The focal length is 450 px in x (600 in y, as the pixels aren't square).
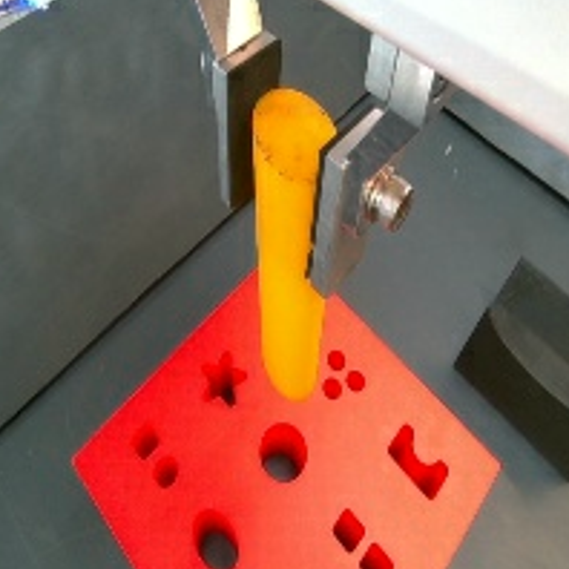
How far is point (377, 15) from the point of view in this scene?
80mm

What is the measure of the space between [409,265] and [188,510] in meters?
0.297

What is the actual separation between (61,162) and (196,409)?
0.205 metres

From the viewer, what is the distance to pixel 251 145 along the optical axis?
15.6 cm

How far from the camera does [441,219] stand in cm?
51.7

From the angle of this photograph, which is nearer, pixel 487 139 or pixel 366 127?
pixel 366 127

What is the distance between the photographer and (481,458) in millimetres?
343

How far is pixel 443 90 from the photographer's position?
106 mm

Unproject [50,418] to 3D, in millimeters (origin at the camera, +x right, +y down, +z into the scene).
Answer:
(-208, 89, 382)

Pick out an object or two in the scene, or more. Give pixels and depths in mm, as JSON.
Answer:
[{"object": "red block", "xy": [274, 533], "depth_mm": 307}]

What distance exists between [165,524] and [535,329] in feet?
1.219

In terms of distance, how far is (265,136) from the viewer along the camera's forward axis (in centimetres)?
13.8

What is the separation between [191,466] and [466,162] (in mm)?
430

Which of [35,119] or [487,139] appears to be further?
[487,139]

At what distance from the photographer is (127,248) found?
42.7 cm

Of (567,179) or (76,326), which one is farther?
(567,179)

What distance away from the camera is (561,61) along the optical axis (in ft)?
0.212

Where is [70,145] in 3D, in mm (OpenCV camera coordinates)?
(-190, -93, 392)
